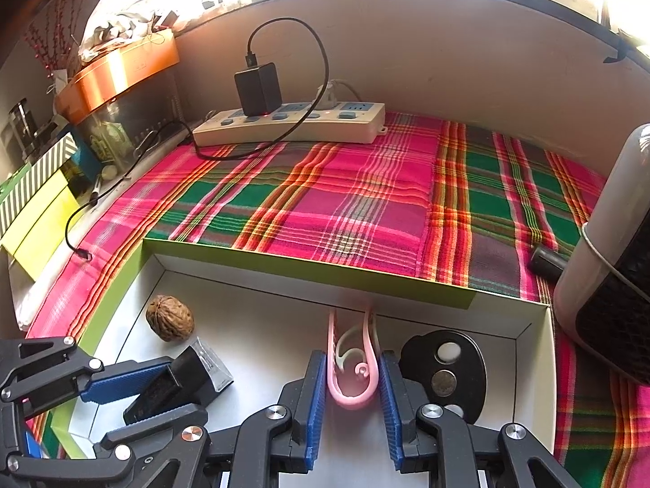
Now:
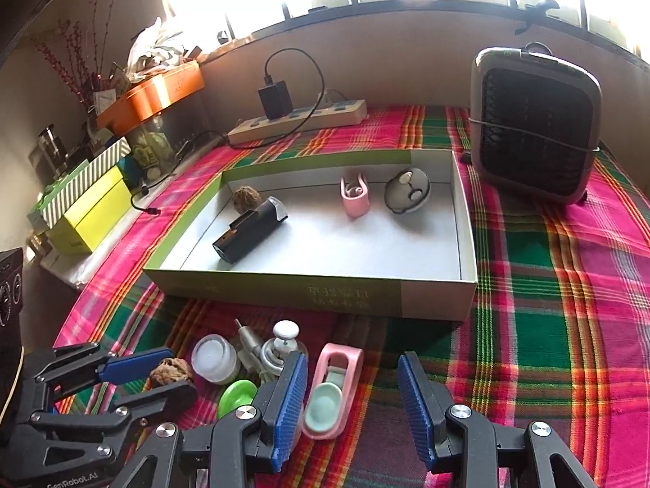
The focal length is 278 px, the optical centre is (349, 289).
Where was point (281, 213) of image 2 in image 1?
[219, 378]
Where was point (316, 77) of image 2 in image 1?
[319, 62]
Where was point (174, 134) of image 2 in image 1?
[134, 124]
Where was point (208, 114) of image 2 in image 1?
[181, 97]
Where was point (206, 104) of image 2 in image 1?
[180, 84]
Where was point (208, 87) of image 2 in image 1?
[184, 62]
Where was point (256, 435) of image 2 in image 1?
on the gripper
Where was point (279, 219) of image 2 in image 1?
[217, 389]
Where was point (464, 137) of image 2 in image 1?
[527, 204]
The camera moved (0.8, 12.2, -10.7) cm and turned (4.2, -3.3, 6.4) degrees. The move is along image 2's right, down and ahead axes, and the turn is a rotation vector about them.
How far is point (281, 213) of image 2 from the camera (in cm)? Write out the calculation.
In image 1: (219, 378)
Lens distortion: too large to triangulate
Estimated depth ≈ 22.4 cm
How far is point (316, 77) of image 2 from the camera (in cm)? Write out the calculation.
In image 1: (319, 62)
Lens distortion: too large to triangulate
Estimated depth ≈ 42.1 cm
